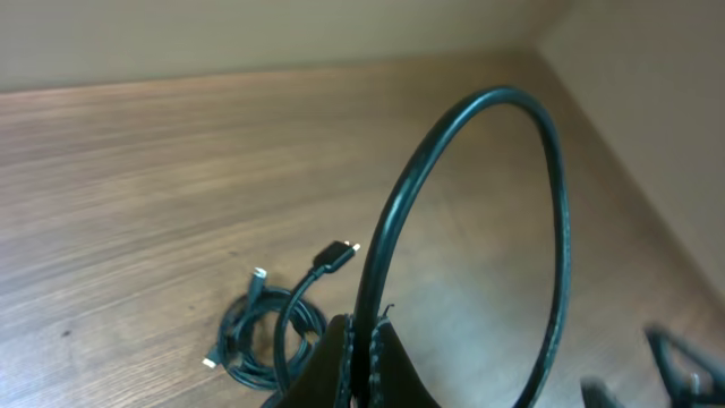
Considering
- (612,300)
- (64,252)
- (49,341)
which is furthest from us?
(612,300)

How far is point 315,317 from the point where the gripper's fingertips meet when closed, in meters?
0.317

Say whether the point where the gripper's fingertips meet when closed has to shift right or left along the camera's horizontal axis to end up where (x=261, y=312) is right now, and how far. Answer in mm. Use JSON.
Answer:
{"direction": "left", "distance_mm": 105}

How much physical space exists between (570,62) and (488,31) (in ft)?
0.758

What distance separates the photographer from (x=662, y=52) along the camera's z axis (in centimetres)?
66.0

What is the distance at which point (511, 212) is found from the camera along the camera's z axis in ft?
1.976

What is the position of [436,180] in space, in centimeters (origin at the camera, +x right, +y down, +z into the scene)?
(11.6, -3.8, 57.8)

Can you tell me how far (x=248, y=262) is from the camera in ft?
1.397

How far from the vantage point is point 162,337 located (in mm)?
365

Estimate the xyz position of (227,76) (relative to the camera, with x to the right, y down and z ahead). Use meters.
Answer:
(-0.197, -0.186, 0.530)

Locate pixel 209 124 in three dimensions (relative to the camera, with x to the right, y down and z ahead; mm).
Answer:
(-205, -108, 487)

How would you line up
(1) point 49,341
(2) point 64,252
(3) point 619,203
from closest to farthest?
(1) point 49,341 → (2) point 64,252 → (3) point 619,203

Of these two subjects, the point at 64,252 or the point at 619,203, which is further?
the point at 619,203

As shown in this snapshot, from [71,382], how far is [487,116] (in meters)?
0.698

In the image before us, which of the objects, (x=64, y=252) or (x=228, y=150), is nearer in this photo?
(x=64, y=252)

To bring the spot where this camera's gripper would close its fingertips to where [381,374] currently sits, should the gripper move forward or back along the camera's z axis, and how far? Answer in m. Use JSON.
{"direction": "back", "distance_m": 0.031}

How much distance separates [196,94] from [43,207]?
0.223m

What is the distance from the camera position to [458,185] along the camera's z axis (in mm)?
589

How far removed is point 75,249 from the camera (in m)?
0.373

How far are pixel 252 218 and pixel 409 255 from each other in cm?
21.2

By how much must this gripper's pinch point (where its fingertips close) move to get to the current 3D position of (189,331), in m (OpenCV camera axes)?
(-0.177, 0.096, 0.279)

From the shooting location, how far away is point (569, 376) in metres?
0.502

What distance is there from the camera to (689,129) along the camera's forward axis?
653 mm

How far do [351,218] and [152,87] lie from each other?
1.035 ft

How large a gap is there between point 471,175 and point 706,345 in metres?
0.498

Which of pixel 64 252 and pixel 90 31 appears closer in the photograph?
pixel 64 252

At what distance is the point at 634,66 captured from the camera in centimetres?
70.2
